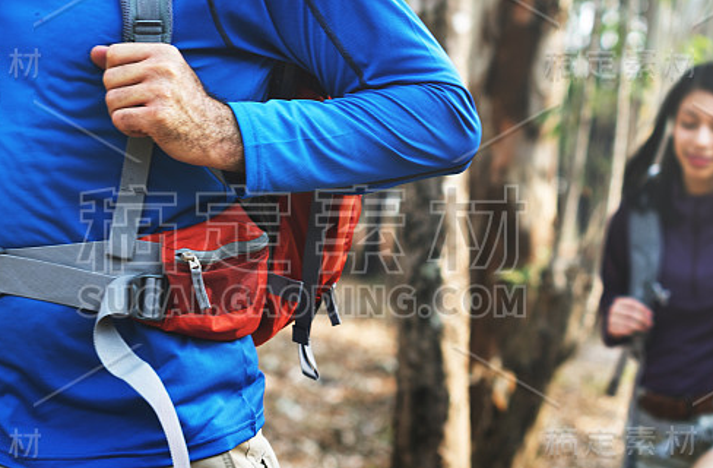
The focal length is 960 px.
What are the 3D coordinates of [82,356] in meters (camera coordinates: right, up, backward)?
(-0.49, -0.22, -1.68)

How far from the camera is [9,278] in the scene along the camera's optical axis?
1687 mm

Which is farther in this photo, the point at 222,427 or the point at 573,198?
the point at 573,198

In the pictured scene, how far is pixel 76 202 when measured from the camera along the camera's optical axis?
1.69 metres

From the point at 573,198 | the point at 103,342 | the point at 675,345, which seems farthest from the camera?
the point at 573,198

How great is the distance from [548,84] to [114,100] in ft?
15.9

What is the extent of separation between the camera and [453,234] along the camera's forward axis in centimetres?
378

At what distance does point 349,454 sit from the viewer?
7.71 metres

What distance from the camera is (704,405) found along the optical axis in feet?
13.1

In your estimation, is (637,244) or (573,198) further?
(573,198)

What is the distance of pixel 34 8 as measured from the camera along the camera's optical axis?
1735 mm

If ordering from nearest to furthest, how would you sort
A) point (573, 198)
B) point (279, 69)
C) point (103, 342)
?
1. point (103, 342)
2. point (279, 69)
3. point (573, 198)

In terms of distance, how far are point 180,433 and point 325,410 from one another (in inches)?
294

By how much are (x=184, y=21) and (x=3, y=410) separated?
2.51ft

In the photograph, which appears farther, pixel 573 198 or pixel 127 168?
pixel 573 198

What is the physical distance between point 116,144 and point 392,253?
239 cm

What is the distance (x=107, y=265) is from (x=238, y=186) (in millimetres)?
276

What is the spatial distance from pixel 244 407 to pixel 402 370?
206 centimetres

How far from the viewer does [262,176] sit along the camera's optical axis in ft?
5.38

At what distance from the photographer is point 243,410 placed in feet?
5.84

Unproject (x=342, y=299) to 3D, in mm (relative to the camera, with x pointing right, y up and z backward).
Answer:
(-141, -646, -9561)

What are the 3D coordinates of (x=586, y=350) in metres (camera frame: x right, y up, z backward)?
(4.12, -2.09, -17.55)

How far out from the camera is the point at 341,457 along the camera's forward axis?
759 centimetres
